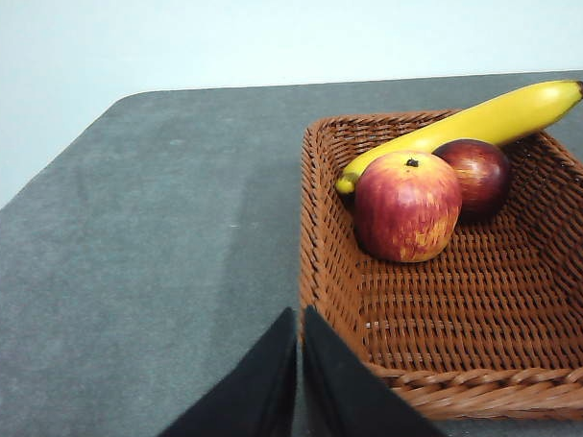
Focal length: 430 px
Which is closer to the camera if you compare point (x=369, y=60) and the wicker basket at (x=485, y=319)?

wicker basket at (x=485, y=319)

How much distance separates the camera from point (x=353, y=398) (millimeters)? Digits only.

77

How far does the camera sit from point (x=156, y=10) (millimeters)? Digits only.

640

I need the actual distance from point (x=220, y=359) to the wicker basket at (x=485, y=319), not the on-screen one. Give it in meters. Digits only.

0.159

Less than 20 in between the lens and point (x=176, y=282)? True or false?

True

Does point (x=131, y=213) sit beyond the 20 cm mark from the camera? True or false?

True

